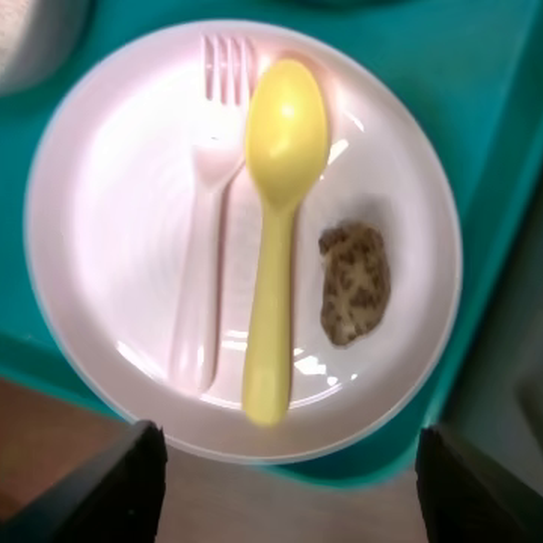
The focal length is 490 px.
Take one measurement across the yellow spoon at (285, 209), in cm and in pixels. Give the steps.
Actual size: about 16.1 cm
Endpoints: (283, 417), (287, 59)
Size in the image = sqrt((287 - 283)^2 + (417 - 59)^2) = 358 px
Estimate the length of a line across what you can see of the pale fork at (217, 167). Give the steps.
Actual size: about 16.7 cm
Endpoints: (194, 394), (231, 37)
Size in the image = sqrt((231 - 194)^2 + (394 - 37)^2) = 359 px
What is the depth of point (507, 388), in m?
0.160
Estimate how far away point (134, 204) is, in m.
0.230
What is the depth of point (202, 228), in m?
0.226
